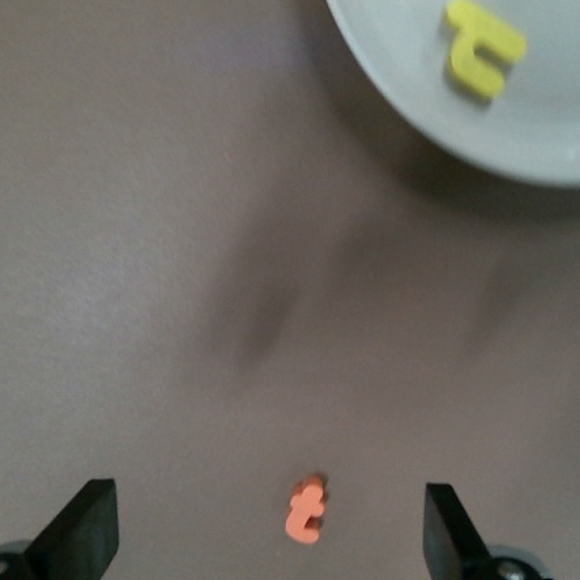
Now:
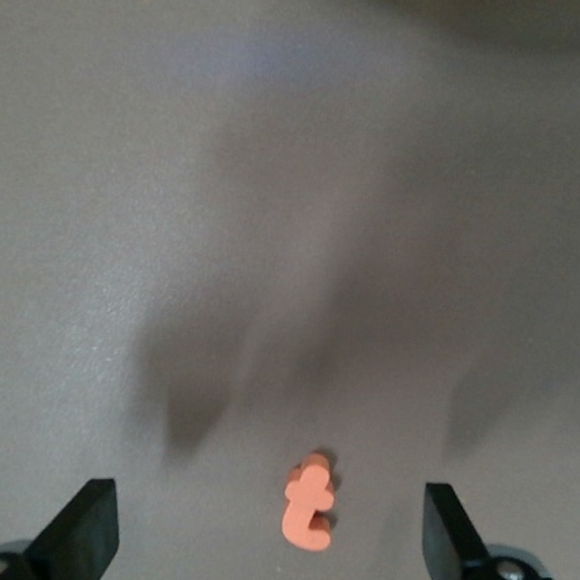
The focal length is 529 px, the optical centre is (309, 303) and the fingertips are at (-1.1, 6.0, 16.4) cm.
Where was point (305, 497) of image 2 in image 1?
[302, 496]
